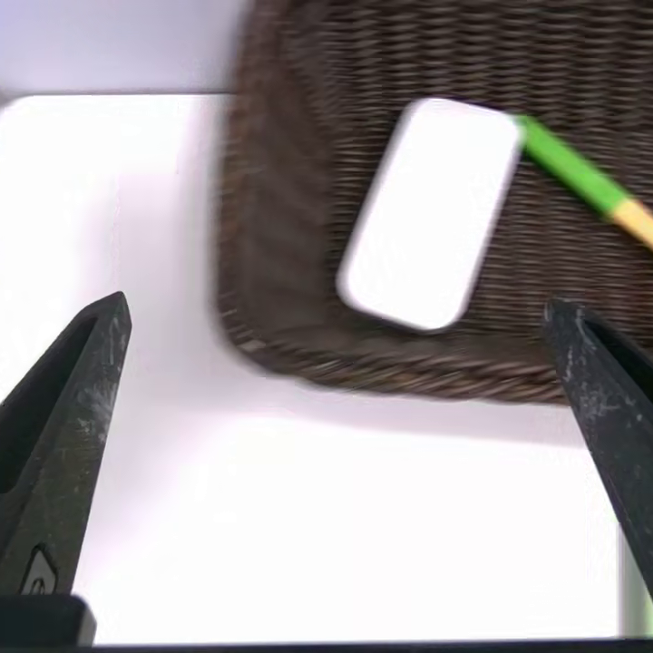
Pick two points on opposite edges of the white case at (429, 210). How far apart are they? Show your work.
Actual span ~ 6.5 cm
Edge pixels: (370, 190), (490, 232)
Span in pixels = sqrt((490 - 370)**2 + (232 - 190)**2) = 127 px
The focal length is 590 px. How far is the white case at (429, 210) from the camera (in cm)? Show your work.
Distance = focal length * actual span / span in pixels = 590 * 6.5 / 127 = 30.2 cm
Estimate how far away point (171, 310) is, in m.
0.363
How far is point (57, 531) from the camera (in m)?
0.085
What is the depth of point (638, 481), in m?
0.088
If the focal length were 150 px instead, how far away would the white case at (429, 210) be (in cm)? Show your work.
Distance = focal length * actual span / span in pixels = 150 * 6.5 / 127 = 7.7 cm
